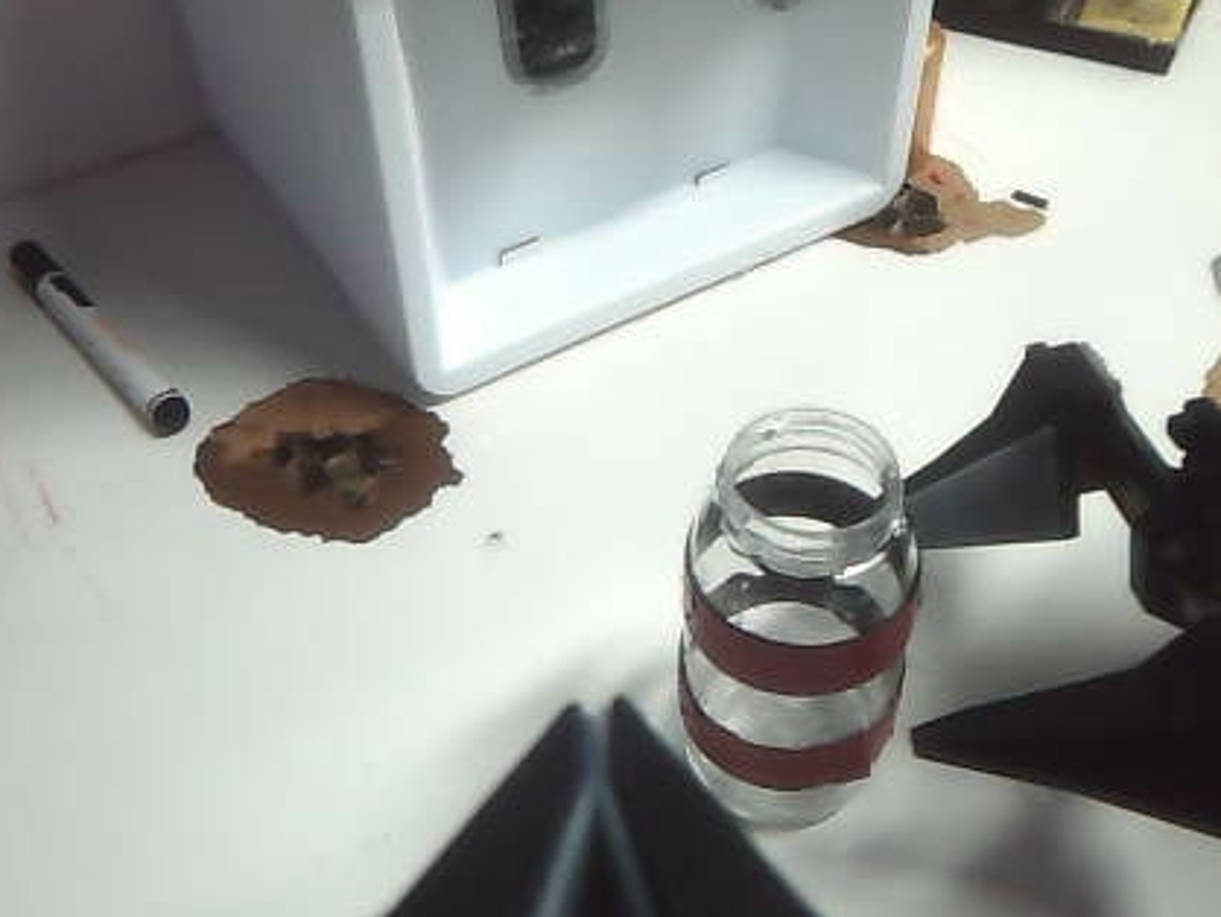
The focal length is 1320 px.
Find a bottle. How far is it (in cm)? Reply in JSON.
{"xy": [804, 550], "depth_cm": 32.3}
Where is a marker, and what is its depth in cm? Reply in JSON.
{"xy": [45, 278], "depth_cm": 60.5}
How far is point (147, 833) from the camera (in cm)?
41.8
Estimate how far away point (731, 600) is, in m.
0.339
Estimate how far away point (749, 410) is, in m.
0.533
